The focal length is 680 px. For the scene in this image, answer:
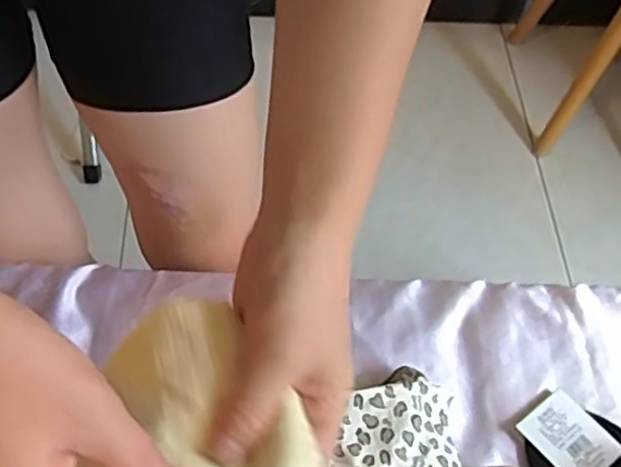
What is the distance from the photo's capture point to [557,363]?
53.3 cm

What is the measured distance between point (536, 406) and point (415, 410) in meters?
0.11

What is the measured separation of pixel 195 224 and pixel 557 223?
0.95m

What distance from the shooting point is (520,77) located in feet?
5.08

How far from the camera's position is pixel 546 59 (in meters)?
1.53

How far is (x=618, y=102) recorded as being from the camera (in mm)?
1488

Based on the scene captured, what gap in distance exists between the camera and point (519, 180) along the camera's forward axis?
1.37 metres

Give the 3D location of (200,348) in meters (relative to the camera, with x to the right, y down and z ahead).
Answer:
(-0.052, 0.055, 0.309)

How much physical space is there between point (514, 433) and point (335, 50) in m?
0.32

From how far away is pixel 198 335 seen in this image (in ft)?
1.02

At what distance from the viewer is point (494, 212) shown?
1.33 metres

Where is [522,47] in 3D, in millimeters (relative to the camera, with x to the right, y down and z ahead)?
(447, -383, 1563)

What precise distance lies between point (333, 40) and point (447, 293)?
30.7cm

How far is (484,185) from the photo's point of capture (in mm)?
1370

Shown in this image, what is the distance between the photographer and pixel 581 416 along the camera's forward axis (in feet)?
1.64

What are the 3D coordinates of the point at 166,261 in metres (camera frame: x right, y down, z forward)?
(-0.144, 0.031, 0.663)
